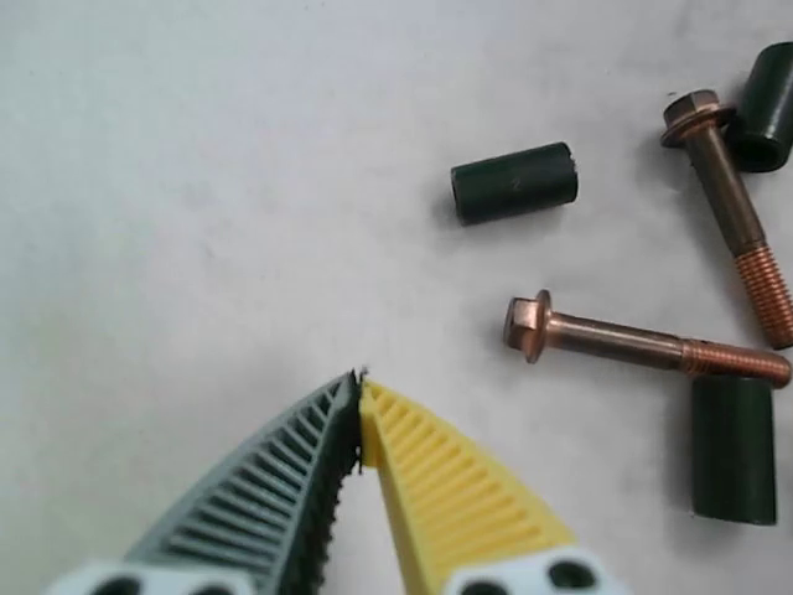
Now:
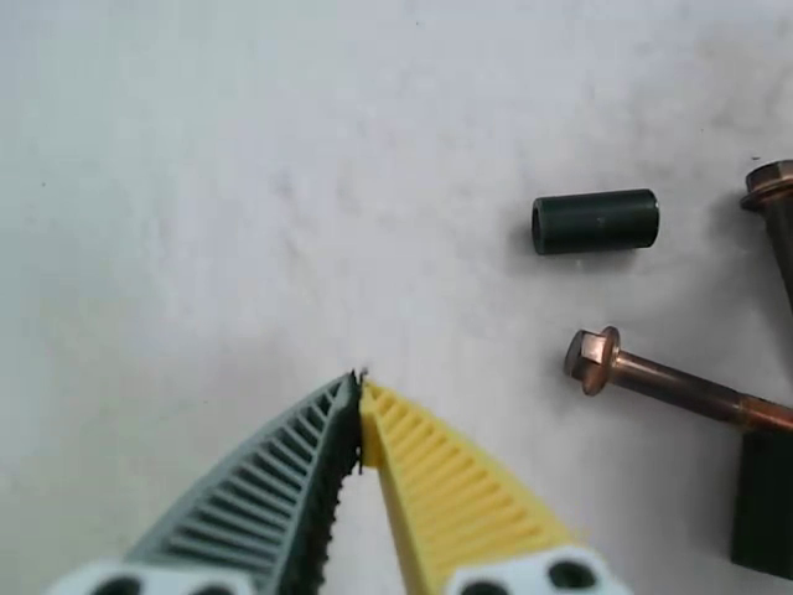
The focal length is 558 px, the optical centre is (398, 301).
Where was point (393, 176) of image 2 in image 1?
[304, 164]
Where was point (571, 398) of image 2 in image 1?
[514, 367]
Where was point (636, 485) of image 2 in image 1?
[589, 448]
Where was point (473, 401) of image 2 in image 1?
[415, 386]
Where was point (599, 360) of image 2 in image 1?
[532, 325]
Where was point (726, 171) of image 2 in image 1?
[640, 111]
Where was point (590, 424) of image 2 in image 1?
[536, 392]
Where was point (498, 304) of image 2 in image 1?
[428, 282]
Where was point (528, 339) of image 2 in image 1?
[463, 314]
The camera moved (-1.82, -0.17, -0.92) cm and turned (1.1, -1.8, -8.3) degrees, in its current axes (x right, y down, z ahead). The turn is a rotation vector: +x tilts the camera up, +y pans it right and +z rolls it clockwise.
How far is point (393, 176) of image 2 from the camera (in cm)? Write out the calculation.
In image 1: (304, 164)
Lens distortion: small
With the camera's turn undone = (304, 164) rotated by (-1.1, 1.8, 8.3) degrees = (342, 165)
Shift in x = 342 - 393 = -51 px
Pixels from centre = 342 - 398 = -56 px
Depth = (focal length * move right - pixels from centre * move ahead) / shift = (558 * (-1.82) - (-56) * (-0.92)) / (-51) = (-1015.56 - 51.52) / (-51) = -1067.08 / (-51) = 20.9 cm
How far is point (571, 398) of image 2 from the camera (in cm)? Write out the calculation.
In image 1: (514, 367)
Lens distortion: small
With the camera's turn undone = (514, 367) rotated by (-1.1, 1.8, 8.3) degrees = (521, 396)
Shift in x = 521 - 571 = -50 px
Pixels from centre = 521 - 398 = 123 px
Depth = (focal length * move right - pixels from centre * move ahead) / shift = (558 * (-1.82) - 123 * (-0.92)) / (-50) = (-1015.56 - (-113.16)) / (-50) = -902.4 / (-50) = 18.0 cm
